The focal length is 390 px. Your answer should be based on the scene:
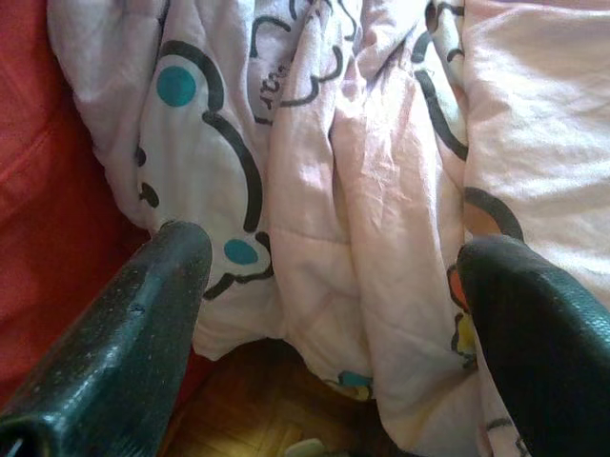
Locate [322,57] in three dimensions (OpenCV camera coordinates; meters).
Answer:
(0.013, -0.119, 0.269)

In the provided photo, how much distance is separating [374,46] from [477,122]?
99 mm

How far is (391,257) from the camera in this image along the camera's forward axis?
0.25 m

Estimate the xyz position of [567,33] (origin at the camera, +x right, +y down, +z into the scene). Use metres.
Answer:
(0.180, -0.131, 0.257)

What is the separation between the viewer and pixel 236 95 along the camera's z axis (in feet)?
0.88

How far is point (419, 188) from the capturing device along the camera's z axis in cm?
24.8

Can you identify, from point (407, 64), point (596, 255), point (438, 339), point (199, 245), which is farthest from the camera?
point (407, 64)

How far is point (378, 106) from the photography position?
27.3 cm

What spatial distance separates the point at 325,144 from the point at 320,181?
0.085 ft

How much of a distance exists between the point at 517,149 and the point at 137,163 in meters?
0.28

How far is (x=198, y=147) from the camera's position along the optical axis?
28.0cm

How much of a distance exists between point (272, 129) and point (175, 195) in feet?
0.32

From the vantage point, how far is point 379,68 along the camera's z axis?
0.29 meters

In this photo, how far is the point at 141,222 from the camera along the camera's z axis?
0.37m

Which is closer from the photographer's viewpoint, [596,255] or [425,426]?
[596,255]

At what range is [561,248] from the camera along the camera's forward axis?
0.690ft

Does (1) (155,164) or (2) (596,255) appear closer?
(2) (596,255)

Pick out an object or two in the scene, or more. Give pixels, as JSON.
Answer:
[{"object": "wood floor", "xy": [238, 427]}]
